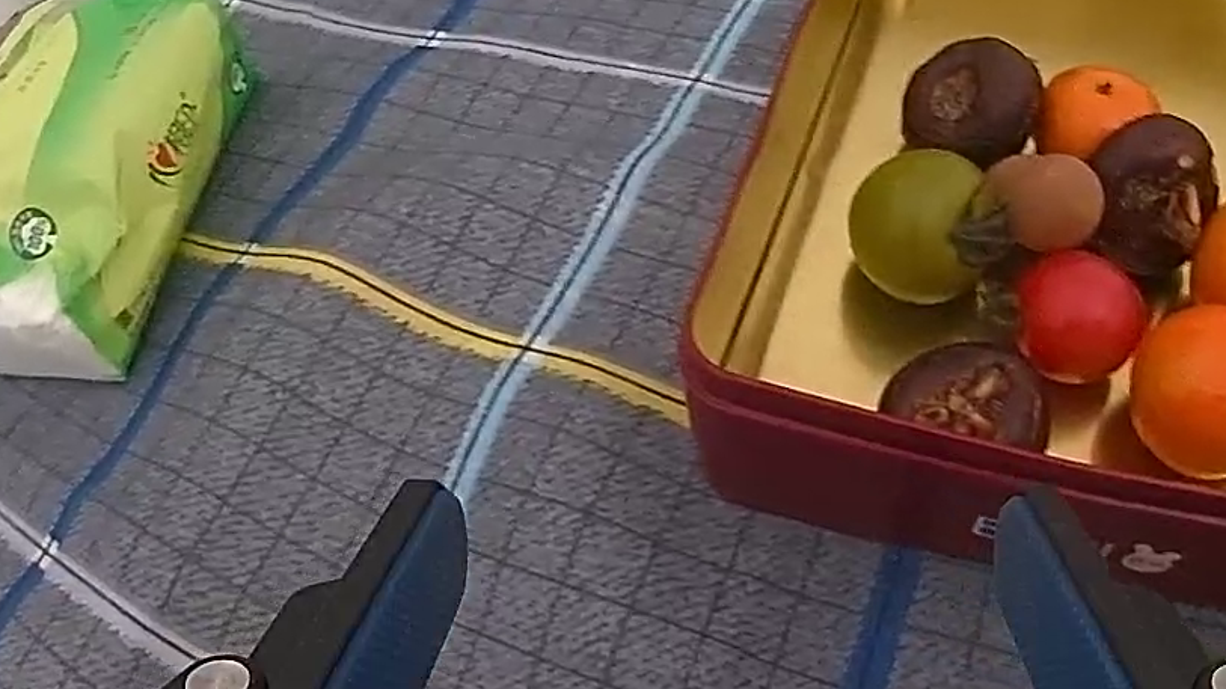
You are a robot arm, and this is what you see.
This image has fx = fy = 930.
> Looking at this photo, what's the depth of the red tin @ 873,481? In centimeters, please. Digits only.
17.1
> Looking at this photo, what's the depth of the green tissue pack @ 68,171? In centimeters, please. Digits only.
21.8
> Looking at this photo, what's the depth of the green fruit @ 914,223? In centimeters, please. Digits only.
21.0
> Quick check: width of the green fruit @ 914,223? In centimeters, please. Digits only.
2.7
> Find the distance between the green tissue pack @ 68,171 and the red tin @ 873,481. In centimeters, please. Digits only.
23.2
